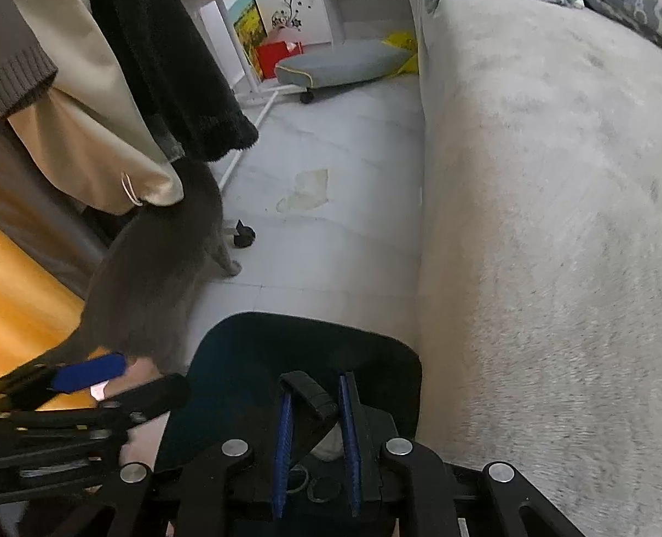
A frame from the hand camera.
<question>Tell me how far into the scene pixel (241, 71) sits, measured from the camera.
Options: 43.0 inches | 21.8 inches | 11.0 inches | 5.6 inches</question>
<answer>43.0 inches</answer>
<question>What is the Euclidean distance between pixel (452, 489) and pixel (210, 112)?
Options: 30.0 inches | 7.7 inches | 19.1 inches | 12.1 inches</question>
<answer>19.1 inches</answer>
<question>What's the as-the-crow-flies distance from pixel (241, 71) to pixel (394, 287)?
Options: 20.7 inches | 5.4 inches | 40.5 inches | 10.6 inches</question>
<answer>40.5 inches</answer>
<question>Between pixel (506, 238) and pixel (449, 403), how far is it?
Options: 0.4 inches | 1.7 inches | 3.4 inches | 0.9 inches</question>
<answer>3.4 inches</answer>
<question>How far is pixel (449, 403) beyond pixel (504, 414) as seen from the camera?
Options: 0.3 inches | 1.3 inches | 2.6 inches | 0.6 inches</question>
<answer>1.3 inches</answer>
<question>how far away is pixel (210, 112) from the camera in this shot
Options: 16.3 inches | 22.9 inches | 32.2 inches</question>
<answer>16.3 inches</answer>
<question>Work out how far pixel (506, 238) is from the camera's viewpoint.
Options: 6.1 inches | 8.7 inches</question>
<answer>6.1 inches</answer>
